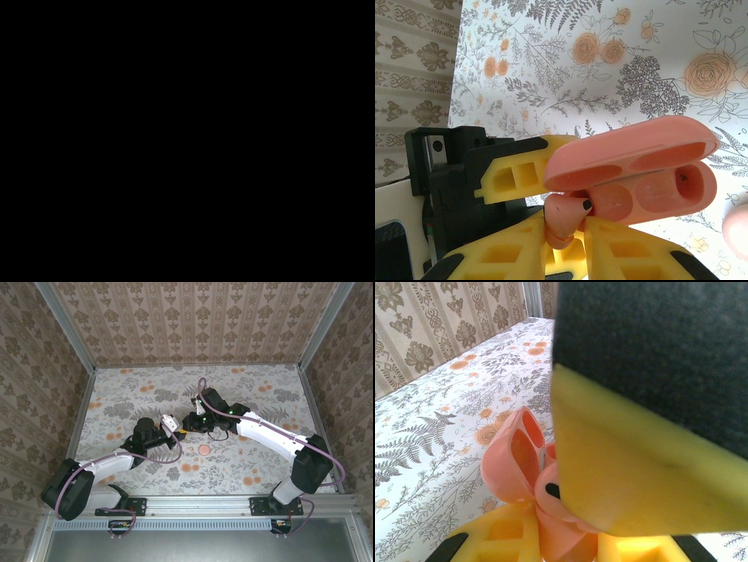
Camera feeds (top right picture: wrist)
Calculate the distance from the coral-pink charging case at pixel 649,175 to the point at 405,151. 64.1 cm
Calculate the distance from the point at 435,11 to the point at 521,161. 59.1 cm
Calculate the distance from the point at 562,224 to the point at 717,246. 20.4 cm
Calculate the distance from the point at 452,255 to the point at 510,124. 34.3 cm
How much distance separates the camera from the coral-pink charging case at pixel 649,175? 9.1 cm
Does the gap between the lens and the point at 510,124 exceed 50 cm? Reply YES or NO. NO
